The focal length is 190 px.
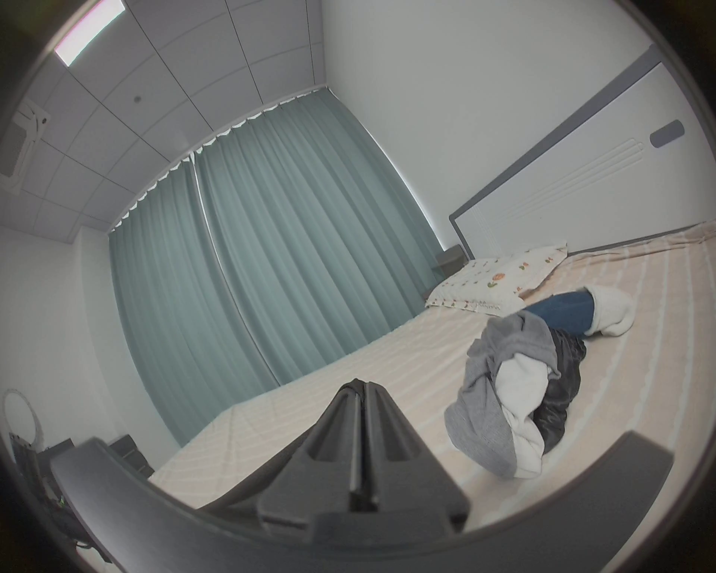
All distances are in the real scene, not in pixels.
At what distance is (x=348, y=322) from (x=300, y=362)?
48.8 centimetres

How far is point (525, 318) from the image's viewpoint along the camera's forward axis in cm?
25.4

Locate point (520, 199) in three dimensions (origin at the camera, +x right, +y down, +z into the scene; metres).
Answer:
(0.706, -0.378, 0.636)

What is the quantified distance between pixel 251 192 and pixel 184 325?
4.352ft

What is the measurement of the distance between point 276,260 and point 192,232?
0.92 m

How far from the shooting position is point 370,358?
880mm

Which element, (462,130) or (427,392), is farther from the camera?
(462,130)

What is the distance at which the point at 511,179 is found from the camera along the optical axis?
0.62 meters

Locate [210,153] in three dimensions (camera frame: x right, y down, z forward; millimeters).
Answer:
(-1538, -1402, 1454)

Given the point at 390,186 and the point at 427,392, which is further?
the point at 390,186

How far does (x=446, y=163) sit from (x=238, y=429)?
5.782 ft

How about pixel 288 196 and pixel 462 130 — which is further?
pixel 288 196

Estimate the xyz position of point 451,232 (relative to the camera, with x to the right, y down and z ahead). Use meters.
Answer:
(0.687, -0.400, 1.303)

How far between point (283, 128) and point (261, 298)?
1654mm

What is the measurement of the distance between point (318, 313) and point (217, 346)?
932 mm

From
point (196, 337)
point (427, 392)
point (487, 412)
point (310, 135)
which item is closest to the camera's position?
point (487, 412)

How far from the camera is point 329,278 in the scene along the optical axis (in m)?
1.46

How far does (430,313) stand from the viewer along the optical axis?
1029 millimetres

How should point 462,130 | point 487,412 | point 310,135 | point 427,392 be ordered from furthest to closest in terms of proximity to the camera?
point 310,135, point 462,130, point 427,392, point 487,412

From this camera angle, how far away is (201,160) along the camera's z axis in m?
1.44

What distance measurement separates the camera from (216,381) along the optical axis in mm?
1351

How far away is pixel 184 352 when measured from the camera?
1343 millimetres

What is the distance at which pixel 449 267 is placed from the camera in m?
1.41
